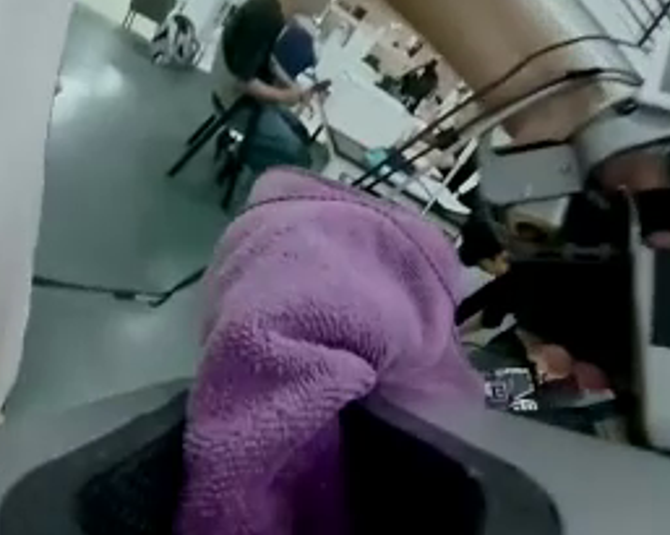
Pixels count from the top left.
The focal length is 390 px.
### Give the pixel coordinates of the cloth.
(301,371)

